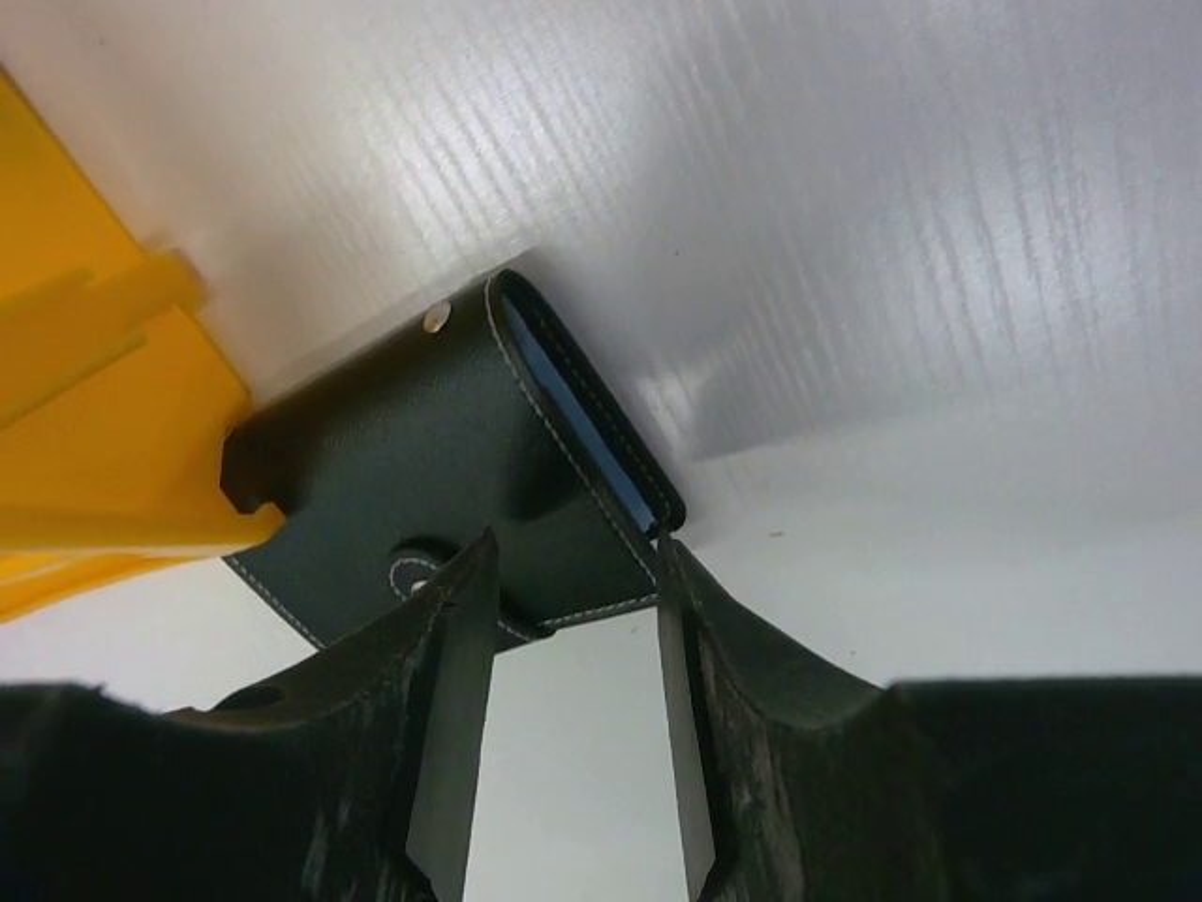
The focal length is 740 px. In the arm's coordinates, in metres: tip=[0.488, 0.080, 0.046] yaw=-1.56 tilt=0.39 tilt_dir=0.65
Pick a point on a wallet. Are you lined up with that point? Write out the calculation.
Wallet: at (474, 421)
Going straight down, the gripper lands at: (586, 528)
Offset right in the picture: about -0.022 m
Offset up in the picture: about 0.024 m
Picture right, in the arm's axes = (cos(yaw), sin(yaw)) = (cos(-1.56), sin(-1.56)) = (0.011, -1.000)
Picture up, in the arm's axes = (-sin(yaw), cos(yaw)) = (1.000, 0.011)
Move = offset right * picture right + offset up * picture up = -0.022 * (0.011, -1.000) + 0.024 * (1.000, 0.011) = (0.024, 0.022) m
New position = tip + move = (0.488, 0.080) + (0.024, 0.022) = (0.512, 0.102) m
Length of the move = sqrt(0.024^2 + 0.022^2) = 0.033 m
Lined up (within 0.02 m)? 0.033 >= 0.02, so no
